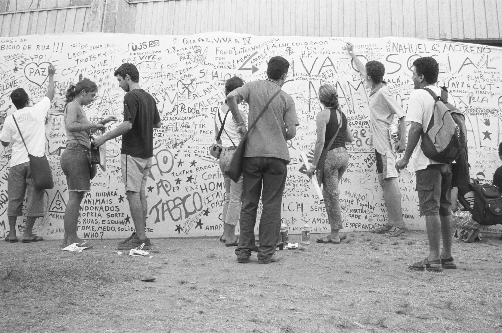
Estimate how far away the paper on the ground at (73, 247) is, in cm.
494.9
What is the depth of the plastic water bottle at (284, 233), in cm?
510.9
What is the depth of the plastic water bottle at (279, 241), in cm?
495.7
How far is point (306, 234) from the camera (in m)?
5.250
